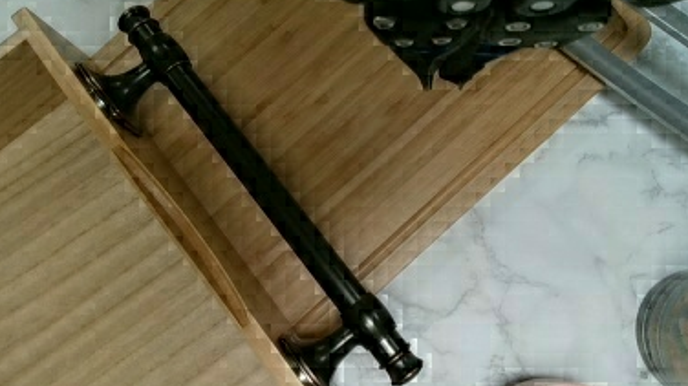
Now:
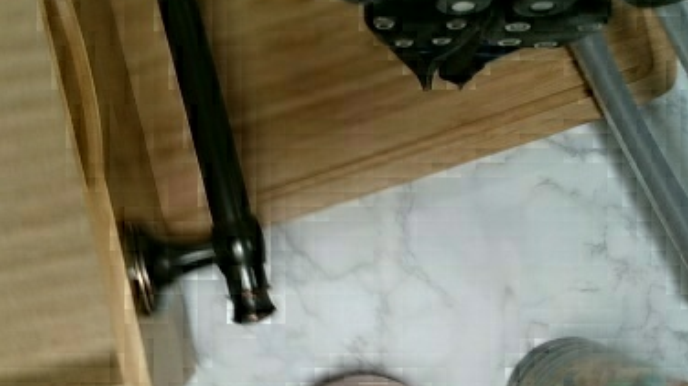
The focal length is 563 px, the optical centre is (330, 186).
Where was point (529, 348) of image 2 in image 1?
[640, 301]
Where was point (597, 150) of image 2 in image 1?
[613, 113]
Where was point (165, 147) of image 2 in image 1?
[267, 266]
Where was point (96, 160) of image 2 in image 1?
[236, 301]
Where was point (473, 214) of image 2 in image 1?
[538, 210]
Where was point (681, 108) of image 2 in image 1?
[666, 47]
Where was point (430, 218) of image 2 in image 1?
[505, 228]
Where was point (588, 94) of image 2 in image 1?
[584, 72]
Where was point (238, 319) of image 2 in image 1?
[398, 382]
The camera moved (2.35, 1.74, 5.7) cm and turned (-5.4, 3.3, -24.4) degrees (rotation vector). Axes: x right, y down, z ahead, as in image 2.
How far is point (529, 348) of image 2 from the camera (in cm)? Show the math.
In image 1: (640, 301)
Lens distortion: small
With the camera's turn undone = (640, 301) rotated by (5.4, -3.3, 24.4) degrees = (533, 351)
Disparity in x = 533 − 529 = 4 px, too small to triangulate
Depth ≈ 37.5 cm
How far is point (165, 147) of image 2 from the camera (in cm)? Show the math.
In image 1: (267, 266)
Lens distortion: small
With the camera's turn undone = (267, 266) rotated by (5.4, -3.3, 24.4) degrees = (219, 175)
Disparity in x = 219 − 165 = 54 px
Pixels from centre = 219 − 330 = -111 px
Depth = (focal length × move right − pixels from centre × move ahead) / disparity = (563 × 2.35 − (-111) × 5.7) / 54 = (1323.05 − (-632.7)) / 54 = 1955.75 / 54 = 36.2 cm
